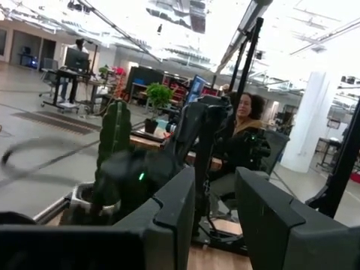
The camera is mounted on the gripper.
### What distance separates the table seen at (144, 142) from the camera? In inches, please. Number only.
68.8

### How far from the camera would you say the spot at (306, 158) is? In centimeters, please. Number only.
505.9

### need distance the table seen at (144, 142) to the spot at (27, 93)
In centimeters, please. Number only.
534.1

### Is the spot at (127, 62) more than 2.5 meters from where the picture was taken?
Yep

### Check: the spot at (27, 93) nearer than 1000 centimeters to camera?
Yep

